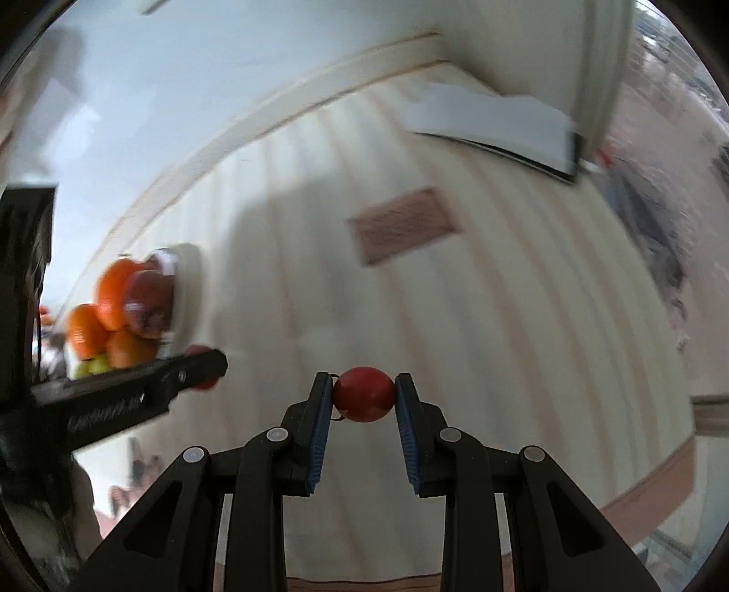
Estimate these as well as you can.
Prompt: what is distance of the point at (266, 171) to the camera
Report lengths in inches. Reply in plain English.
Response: The depth at the point at (266, 171) is 11.2 in.

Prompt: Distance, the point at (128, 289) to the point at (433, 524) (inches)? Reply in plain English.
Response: The distance from the point at (128, 289) to the point at (433, 524) is 12.4 in.

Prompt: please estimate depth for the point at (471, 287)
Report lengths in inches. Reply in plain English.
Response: Measured from the camera, the point at (471, 287) is 7.0 in away.

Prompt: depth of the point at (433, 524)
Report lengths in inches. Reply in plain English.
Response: In camera coordinates, the point at (433, 524) has a depth of 5.5 in.

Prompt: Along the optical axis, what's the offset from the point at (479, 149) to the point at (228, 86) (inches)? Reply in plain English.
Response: The point at (228, 86) is farther from the camera than the point at (479, 149) by 1.3 in.

